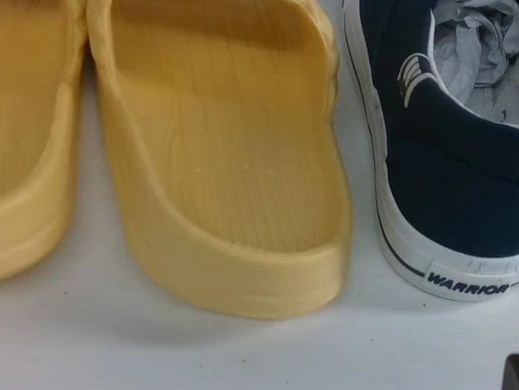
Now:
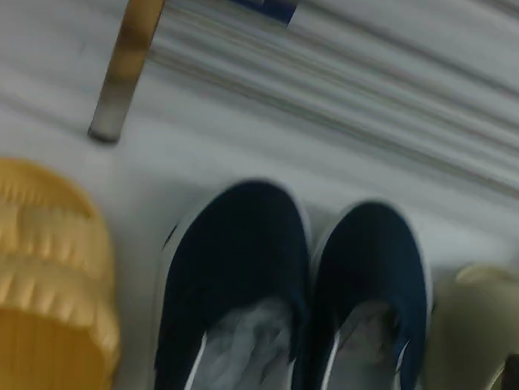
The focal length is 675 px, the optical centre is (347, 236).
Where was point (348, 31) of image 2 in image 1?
out of view
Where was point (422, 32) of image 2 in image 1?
out of view
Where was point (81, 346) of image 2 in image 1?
[288, 63]
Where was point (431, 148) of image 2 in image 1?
out of view
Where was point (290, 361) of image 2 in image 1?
out of view
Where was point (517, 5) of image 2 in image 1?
out of view
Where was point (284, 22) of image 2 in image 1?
out of view
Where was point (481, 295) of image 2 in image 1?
out of view
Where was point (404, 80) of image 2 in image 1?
out of view
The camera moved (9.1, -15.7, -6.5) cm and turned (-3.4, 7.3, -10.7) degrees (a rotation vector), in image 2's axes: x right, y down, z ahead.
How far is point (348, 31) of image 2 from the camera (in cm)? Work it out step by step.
Same point in image 1: out of view, so can't triangulate
Estimated depth ≈ 61.4 cm
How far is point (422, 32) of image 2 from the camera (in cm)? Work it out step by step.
Same point in image 1: out of view, so can't triangulate
Estimated depth ≈ 61.5 cm
